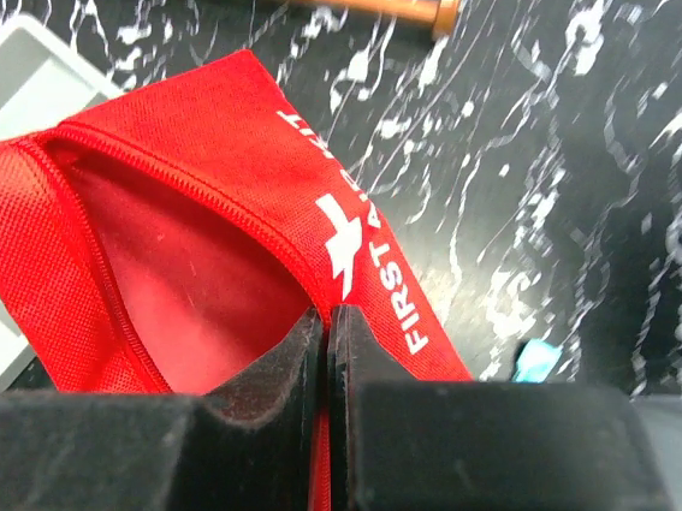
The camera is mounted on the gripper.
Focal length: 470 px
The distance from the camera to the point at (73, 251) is 14 cm.
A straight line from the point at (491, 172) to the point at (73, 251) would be 26 cm long.
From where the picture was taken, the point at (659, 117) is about 32 cm away.
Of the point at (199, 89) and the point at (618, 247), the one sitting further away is the point at (618, 247).
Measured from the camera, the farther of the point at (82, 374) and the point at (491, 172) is the point at (491, 172).
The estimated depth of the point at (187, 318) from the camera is 17 cm.
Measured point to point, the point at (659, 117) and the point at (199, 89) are 31 cm apart.
